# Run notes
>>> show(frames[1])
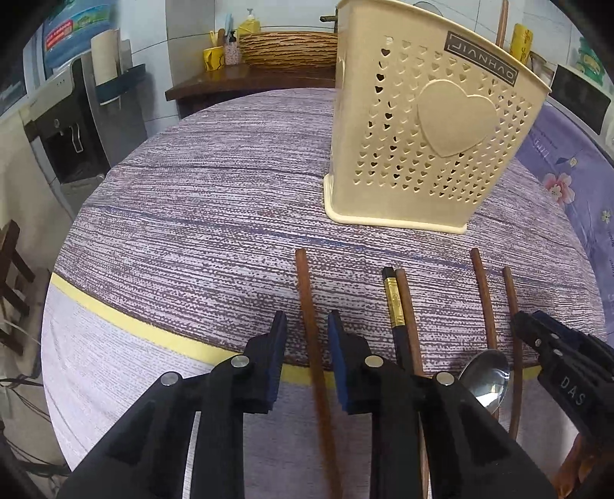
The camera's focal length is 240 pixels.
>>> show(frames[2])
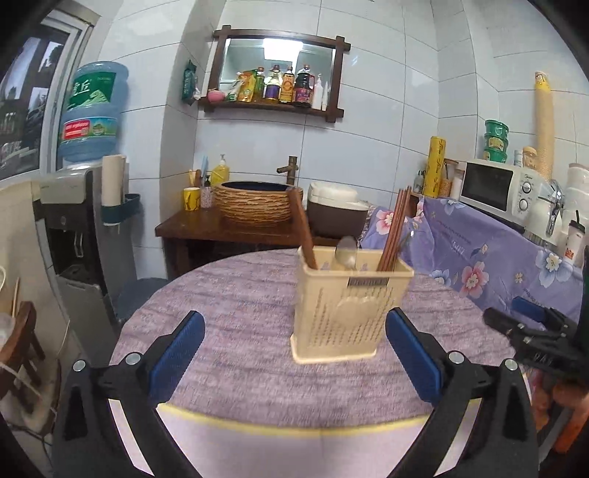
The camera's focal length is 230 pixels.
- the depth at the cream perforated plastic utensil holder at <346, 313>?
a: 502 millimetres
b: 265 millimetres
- b
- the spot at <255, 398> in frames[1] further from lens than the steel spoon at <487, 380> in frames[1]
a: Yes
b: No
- b
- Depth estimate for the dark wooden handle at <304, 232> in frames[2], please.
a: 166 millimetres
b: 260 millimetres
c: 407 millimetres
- b
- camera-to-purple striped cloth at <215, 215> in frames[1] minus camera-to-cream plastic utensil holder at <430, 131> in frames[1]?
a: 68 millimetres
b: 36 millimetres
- a
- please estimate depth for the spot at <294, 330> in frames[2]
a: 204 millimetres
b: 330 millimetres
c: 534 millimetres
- b
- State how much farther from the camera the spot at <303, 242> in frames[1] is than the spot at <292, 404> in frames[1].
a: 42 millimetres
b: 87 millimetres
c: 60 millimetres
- c
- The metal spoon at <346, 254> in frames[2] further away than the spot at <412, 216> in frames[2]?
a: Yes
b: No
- b
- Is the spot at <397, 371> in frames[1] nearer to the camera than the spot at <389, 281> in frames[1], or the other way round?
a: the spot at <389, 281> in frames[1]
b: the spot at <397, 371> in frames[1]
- b
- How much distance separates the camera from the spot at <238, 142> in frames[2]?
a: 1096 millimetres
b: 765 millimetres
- a
